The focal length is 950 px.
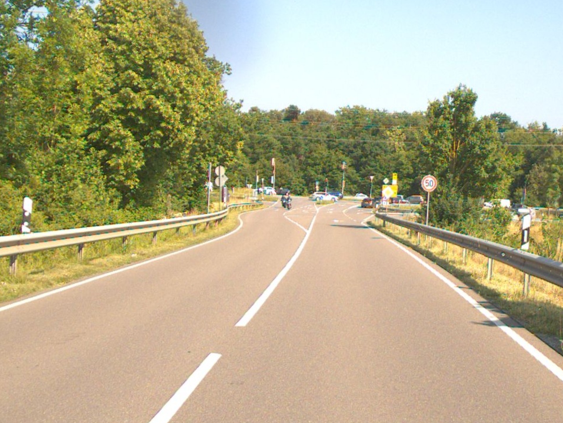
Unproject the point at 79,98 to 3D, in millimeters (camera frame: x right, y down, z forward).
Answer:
(-7571, -4071, 36577)

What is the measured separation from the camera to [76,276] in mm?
17746

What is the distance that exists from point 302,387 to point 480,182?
1661 inches

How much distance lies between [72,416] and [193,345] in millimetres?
3223

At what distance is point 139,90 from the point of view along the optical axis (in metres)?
37.3

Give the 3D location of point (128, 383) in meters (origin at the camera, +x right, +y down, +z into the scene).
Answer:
(-1.23, 1.33, 7.90)

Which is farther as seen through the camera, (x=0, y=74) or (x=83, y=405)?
(x=0, y=74)

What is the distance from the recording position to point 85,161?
105 ft

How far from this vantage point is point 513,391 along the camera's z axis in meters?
7.53

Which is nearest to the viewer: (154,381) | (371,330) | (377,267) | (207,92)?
(154,381)

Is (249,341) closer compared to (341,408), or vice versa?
(341,408)

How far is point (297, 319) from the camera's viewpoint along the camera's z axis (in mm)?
12000

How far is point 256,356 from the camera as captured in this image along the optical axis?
30.3 ft

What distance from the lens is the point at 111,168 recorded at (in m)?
35.7

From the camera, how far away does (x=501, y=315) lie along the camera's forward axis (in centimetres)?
1256

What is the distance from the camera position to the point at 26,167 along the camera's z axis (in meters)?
25.2

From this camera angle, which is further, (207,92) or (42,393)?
(207,92)

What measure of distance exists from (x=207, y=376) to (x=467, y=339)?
133 inches

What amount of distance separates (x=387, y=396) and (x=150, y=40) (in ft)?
100

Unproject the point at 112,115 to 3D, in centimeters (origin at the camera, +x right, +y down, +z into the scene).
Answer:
(-621, -337, 3581)

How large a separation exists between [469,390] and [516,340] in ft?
9.27

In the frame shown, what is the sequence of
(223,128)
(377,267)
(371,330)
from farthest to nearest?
(223,128) → (377,267) → (371,330)

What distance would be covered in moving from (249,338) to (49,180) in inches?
750
